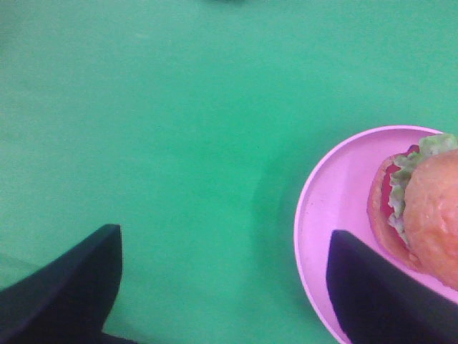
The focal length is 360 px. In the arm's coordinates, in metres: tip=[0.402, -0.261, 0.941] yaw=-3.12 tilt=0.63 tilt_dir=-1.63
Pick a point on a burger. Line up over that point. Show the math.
Burger: at (423, 207)
Where the gripper would land: (211, 253)
Error right in the picture ≈ 0.139 m
Error up in the picture ≈ 0.030 m
Picture right, in the arm's axes = (cos(yaw), sin(yaw)) = (cos(-3.12), sin(-3.12)) = (-1.000, -0.022)
Picture up, in the arm's axes = (-sin(yaw), cos(yaw)) = (0.022, -1.000)
Move = error right · picture right + error up · picture up = 0.139 · (-1.000, -0.022) + 0.030 · (0.022, -1.000) = (-0.138, -0.033) m
New position = tip + move = (0.402, -0.261) + (-0.138, -0.033) = (0.264, -0.294) m
Distance to move = √((-0.138)² + (-0.033)²) = 0.142 m
Lined up before the move (within 0.02 m)? 0.142 ≥ 0.02, so no
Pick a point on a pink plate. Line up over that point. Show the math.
Pink plate: at (336, 214)
Where the gripper would land: (211, 253)
Error right in the picture ≈ 0.109 m
Error up in the picture ≈ 0.033 m
Picture right, in the arm's axes = (cos(yaw), sin(yaw)) = (cos(-3.12), sin(-3.12)) = (-1.000, -0.022)
Picture up, in the arm's axes = (-sin(yaw), cos(yaw)) = (0.022, -1.000)
Move = error right · picture right + error up · picture up = 0.109 · (-1.000, -0.022) + 0.033 · (0.022, -1.000) = (-0.108, -0.035) m
New position = tip + move = (0.402, -0.261) + (-0.108, -0.035) = (0.294, -0.296) m
Distance to move = √((-0.108)² + (-0.035)²) = 0.114 m
Lined up before the move (within 0.02 m)? 0.114 ≥ 0.02, so no
